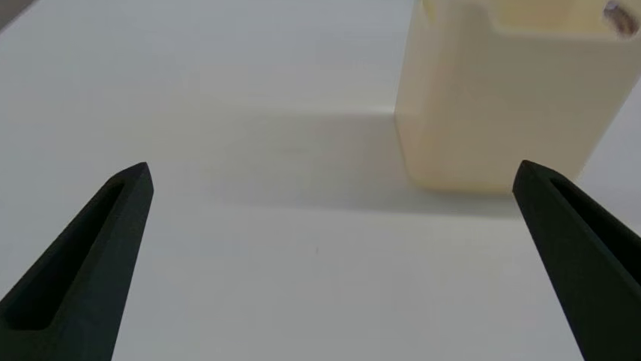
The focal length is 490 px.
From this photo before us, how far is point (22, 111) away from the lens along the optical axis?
0.349 meters

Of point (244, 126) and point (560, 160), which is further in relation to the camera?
point (244, 126)

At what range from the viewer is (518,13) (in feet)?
1.098

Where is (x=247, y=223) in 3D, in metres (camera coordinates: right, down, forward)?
(-0.043, 0.025, 0.281)

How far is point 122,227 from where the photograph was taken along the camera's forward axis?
0.096m

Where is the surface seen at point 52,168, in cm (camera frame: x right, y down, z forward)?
(-17.3, -0.8, 30.4)

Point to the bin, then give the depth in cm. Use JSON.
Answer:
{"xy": [522, 77], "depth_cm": 26.1}

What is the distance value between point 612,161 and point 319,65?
0.244m

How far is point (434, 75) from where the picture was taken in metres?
0.267

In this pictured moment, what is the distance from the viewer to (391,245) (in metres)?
0.277

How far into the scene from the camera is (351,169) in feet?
1.070

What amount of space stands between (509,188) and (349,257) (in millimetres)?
122

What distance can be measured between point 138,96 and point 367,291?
24.2 cm

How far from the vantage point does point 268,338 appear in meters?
0.225

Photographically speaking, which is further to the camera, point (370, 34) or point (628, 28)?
point (370, 34)

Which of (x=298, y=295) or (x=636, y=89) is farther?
(x=636, y=89)

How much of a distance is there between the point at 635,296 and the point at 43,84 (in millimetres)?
416

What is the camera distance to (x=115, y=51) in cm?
42.8
